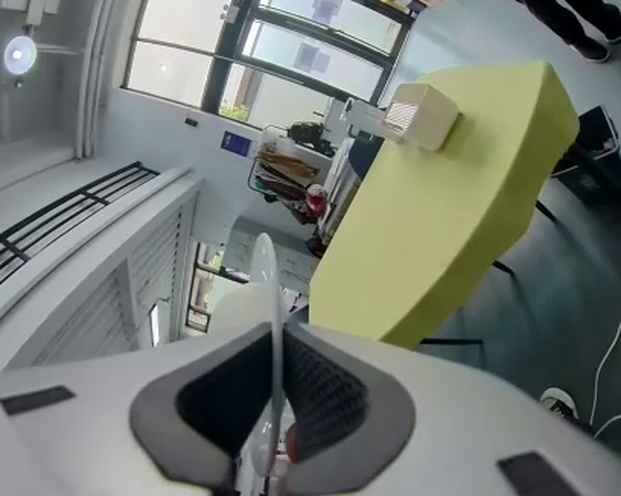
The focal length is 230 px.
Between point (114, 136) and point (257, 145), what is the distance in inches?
112.63

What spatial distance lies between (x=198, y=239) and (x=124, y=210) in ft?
7.38

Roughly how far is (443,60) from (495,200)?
2341 mm

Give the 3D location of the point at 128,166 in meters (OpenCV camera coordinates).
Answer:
(-3.156, -1.350, 3.099)

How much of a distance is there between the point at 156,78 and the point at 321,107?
10.001 ft

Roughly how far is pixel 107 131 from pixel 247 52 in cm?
303.7

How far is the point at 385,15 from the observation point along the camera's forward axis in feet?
7.92

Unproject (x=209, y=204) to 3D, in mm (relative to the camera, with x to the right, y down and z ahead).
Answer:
(-1857, -774, 3899)

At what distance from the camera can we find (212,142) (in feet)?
10.76

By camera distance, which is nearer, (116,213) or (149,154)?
(116,213)

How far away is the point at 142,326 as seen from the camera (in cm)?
323.7

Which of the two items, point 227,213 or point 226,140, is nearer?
point 226,140

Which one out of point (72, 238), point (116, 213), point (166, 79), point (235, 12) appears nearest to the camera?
point (72, 238)

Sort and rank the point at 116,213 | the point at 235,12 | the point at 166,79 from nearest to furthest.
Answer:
1. the point at 116,213
2. the point at 235,12
3. the point at 166,79

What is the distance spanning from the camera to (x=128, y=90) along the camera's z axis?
9.130ft

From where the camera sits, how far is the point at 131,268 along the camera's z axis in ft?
7.49

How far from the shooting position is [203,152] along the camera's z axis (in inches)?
132.54

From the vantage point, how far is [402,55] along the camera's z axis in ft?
8.73

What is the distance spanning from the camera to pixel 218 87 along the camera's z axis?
3.02 metres

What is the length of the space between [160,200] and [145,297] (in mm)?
2014

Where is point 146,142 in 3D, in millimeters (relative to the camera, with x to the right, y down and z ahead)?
(-2896, -1828, 3188)

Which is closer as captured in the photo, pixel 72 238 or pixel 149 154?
pixel 72 238

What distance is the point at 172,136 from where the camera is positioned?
10.429ft
